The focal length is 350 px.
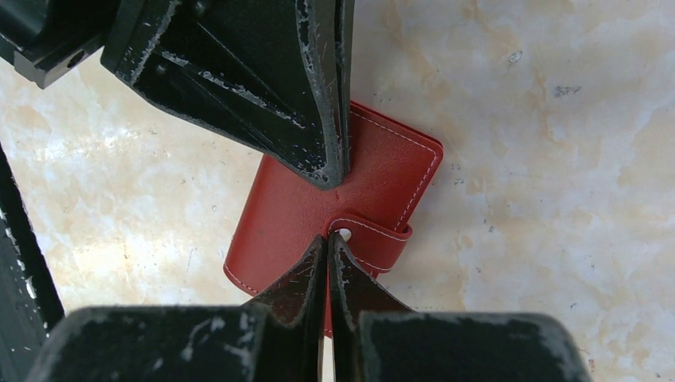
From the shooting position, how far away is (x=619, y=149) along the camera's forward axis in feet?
0.480

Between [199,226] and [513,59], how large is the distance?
0.180 metres

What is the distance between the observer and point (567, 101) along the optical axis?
146 millimetres

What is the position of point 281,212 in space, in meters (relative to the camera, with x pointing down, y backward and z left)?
(0.009, -0.157, 0.026)

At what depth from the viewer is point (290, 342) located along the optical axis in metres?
0.045

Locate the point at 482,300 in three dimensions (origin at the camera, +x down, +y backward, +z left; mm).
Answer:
(55, -175, -74)

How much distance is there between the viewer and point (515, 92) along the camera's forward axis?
5.86 inches

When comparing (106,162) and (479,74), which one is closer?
(479,74)

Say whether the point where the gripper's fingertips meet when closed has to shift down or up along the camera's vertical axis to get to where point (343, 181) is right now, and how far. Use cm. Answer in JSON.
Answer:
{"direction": "up", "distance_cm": 2.5}

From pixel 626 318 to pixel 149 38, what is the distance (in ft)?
0.732

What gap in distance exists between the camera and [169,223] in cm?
20.0

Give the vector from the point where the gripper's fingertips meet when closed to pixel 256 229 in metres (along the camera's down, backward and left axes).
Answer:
(-0.003, -0.013, 0.034)

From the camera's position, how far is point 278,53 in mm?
94

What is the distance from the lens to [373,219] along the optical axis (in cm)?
14.9

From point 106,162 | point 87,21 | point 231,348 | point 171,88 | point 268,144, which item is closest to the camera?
point 231,348

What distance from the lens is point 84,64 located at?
186mm

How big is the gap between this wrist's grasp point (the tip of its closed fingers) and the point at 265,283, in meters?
0.043

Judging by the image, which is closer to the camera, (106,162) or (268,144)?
(268,144)

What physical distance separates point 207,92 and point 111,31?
1.20 inches

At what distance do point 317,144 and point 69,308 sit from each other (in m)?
0.231

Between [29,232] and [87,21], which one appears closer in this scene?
[87,21]

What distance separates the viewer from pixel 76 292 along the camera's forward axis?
228 mm

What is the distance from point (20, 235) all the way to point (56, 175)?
0.058 m

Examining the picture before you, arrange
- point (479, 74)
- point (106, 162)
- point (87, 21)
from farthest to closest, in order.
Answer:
point (106, 162) → point (479, 74) → point (87, 21)

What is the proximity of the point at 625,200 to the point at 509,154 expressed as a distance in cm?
5.4

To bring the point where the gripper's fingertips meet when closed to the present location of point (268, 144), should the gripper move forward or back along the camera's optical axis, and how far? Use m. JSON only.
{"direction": "back", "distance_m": 0.022}

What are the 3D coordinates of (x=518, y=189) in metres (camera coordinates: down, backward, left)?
(-0.002, -0.158, -0.084)
